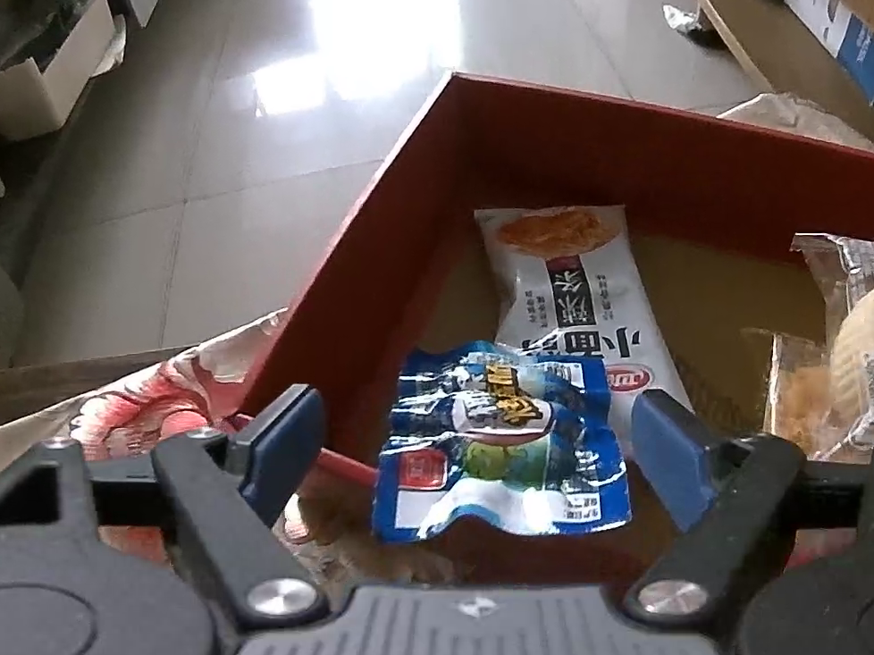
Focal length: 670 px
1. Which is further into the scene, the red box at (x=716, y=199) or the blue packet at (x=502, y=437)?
The red box is farther.
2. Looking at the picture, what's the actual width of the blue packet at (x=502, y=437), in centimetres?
Around 6.4 centimetres, I'd say.
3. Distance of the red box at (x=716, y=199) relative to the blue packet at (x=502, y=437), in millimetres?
Roughly 153 millimetres.
